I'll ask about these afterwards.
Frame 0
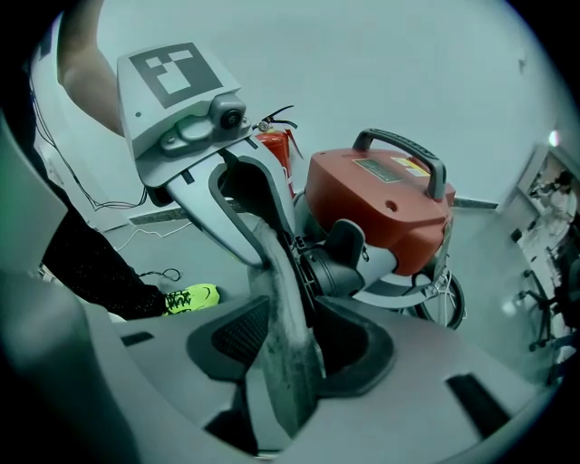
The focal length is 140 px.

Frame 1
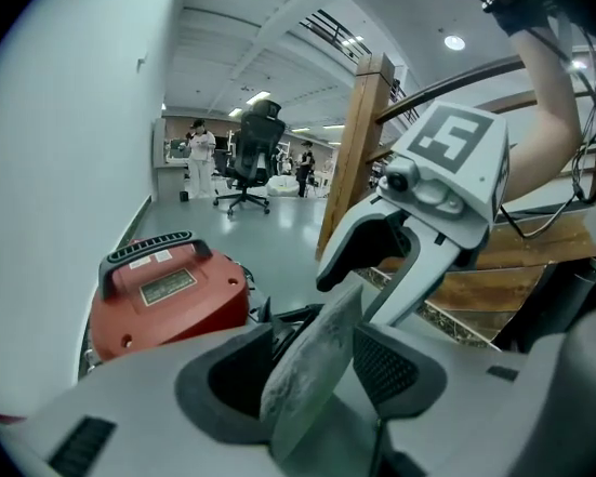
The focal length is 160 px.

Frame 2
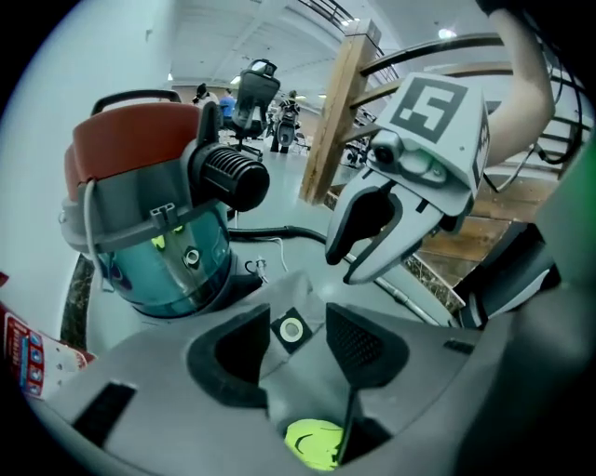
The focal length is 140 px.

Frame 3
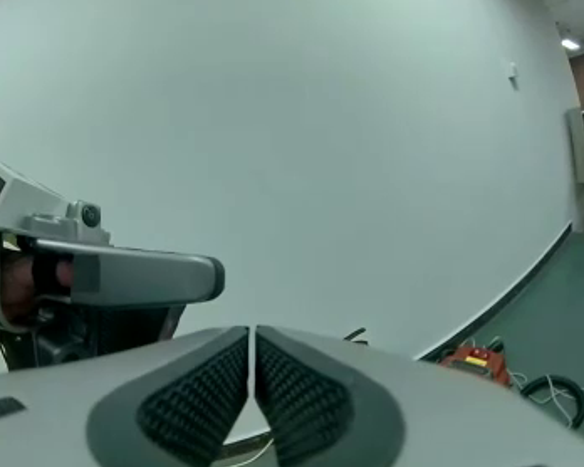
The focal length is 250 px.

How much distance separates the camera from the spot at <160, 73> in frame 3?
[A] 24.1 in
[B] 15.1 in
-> A
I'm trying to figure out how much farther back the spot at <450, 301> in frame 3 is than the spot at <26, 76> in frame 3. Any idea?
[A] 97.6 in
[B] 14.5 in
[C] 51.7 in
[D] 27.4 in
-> D
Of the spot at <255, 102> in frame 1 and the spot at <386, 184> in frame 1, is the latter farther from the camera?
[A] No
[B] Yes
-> A
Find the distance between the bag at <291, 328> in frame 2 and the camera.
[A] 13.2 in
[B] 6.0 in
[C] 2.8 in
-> A
